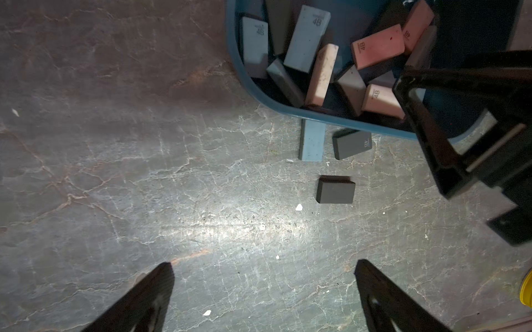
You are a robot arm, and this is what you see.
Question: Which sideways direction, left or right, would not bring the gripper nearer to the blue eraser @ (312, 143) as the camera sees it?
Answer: left

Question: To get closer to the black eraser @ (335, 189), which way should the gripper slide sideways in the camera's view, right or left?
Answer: right

